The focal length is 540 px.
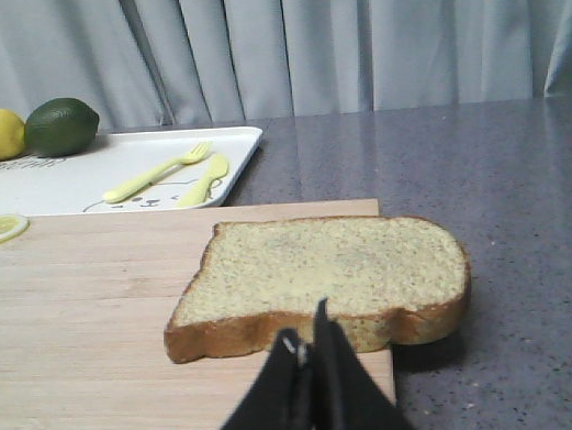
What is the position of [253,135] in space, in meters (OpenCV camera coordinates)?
(-0.039, -0.095, 0.649)

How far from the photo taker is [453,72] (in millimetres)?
717

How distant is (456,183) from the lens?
0.46 metres

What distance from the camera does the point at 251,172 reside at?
550 mm

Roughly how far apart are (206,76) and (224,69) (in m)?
0.03

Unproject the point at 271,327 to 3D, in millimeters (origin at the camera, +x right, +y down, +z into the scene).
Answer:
(-6, 50, 242)

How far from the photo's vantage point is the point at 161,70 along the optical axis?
76.1cm

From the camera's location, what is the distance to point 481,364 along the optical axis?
24.8 centimetres

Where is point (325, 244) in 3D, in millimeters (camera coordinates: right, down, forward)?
(22, 16, 298)

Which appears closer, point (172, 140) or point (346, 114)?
point (172, 140)

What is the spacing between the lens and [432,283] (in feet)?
0.83

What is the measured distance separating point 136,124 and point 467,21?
474 millimetres

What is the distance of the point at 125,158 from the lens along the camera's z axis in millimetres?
623

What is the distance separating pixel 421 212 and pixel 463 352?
173 millimetres

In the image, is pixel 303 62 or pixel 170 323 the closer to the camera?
pixel 170 323

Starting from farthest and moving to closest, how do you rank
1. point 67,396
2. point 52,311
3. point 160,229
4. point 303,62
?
1. point 303,62
2. point 160,229
3. point 52,311
4. point 67,396

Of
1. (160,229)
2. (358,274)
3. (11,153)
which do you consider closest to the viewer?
(358,274)

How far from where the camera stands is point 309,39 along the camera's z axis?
724 millimetres

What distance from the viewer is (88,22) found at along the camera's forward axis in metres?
0.74

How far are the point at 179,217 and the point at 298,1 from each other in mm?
415

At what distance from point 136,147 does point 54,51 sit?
22.3 cm

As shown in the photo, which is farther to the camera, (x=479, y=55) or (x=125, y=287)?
(x=479, y=55)

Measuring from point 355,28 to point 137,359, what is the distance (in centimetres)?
57.6
